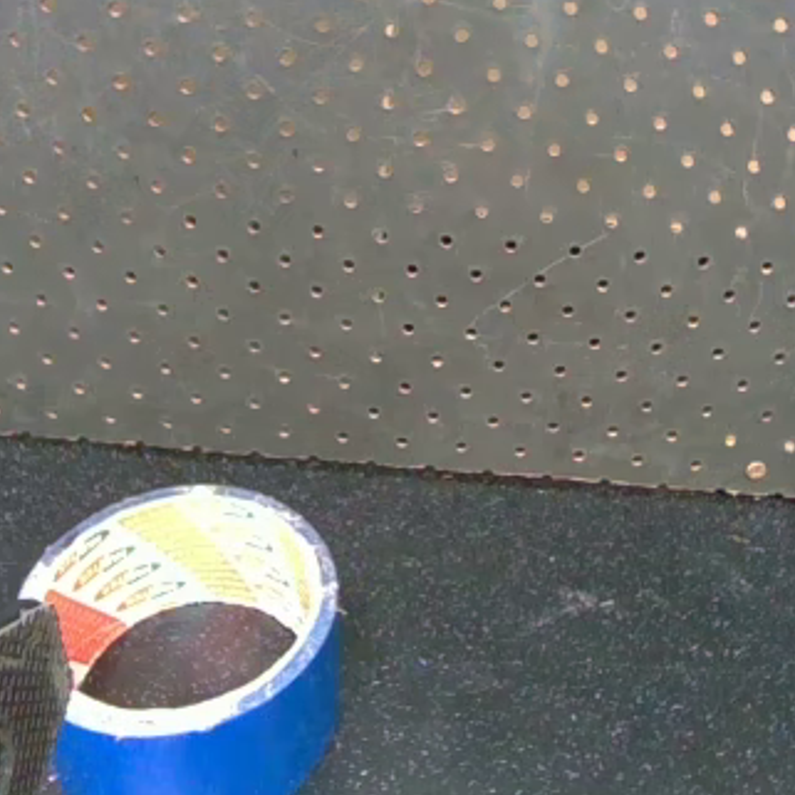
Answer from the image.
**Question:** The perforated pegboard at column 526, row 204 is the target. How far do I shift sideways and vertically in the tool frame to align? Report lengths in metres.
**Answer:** The alignment correction needed for the perforated pegboard at column 526, row 204 in the end effector's frame is 0.026 metres to the right and 0.021 metres down.

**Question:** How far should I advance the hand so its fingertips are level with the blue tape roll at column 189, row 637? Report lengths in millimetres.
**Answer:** In the pointing direction, the distance still to close between the jaws and the blue tape roll at column 189, row 637 is 124 millimetres.

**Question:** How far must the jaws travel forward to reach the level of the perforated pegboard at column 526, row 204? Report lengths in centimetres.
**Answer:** The axial distance from the jaws to the perforated pegboard at column 526, row 204 is 23.3 centimetres.

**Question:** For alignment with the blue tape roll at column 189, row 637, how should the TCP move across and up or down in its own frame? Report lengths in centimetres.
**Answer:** The sideways and vertical offset from the gripper's axis to the blue tape roll at column 189, row 637 is 9.1 centimetres to the left and 14.0 centimetres down.

